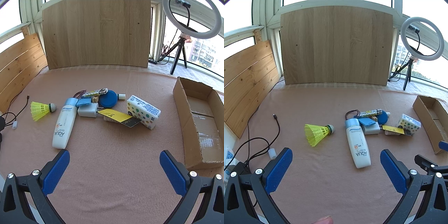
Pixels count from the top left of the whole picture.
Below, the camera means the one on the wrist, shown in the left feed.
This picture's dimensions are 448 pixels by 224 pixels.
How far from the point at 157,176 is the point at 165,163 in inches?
4.51

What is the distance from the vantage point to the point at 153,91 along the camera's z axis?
12.67 inches

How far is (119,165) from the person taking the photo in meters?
0.19

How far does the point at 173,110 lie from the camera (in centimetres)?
26.8

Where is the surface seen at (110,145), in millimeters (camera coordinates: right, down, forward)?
(-3, 71, 218)

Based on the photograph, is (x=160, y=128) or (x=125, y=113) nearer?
(x=160, y=128)

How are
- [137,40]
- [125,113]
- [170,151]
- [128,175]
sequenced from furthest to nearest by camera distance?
1. [137,40]
2. [125,113]
3. [170,151]
4. [128,175]

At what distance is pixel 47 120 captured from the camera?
0.904 ft

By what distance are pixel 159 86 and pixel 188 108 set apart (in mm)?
165

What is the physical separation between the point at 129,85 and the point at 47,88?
13.18 inches

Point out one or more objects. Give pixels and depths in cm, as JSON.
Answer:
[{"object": "yellow card", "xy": [115, 114], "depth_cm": 24.2}, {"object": "white charger", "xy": [88, 111], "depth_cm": 25.7}, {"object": "blue round case", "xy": [108, 99], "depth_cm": 28.1}, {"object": "white AQUA sunscreen bottle", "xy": [64, 123], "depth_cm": 23.2}, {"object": "lighter", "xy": [95, 93], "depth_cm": 27.8}, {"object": "patterned tissue pack", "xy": [142, 111], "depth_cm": 20.8}]

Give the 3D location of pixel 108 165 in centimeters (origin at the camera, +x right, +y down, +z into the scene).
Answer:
(-0.8, 10.5, 18.9)

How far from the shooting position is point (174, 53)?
1.489ft

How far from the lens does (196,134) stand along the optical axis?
15.1 centimetres

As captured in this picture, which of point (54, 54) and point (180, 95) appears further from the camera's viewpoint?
point (54, 54)

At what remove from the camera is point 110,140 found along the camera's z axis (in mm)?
225

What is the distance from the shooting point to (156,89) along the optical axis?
329mm

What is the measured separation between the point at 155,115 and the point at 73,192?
22.3 centimetres
